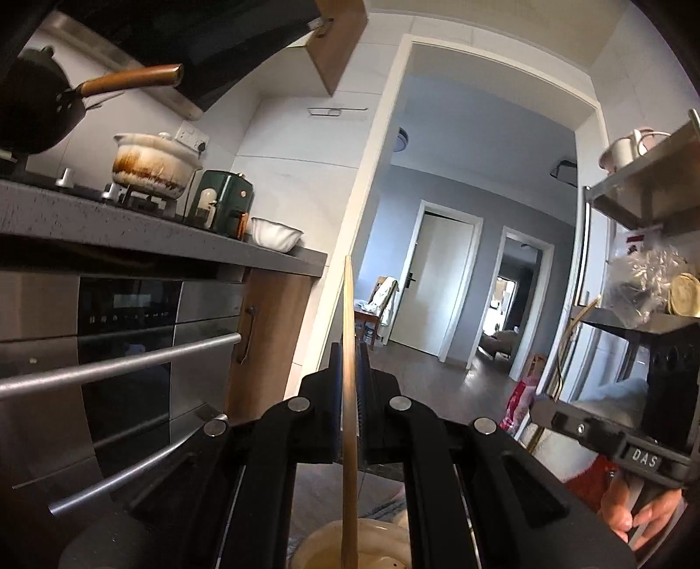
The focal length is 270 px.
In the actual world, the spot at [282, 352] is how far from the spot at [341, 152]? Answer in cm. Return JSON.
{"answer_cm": 79.6}
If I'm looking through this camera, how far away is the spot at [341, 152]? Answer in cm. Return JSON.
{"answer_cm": 98.3}
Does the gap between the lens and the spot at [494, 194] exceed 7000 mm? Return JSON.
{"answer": false}
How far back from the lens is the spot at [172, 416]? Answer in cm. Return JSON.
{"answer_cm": 40.3}
